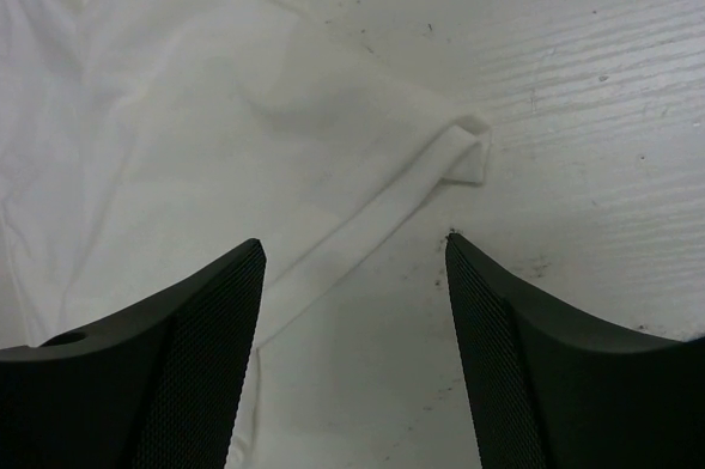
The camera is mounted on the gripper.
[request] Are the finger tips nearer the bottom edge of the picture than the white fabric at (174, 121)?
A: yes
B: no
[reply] A
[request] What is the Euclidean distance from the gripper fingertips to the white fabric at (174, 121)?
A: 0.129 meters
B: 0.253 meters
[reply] A
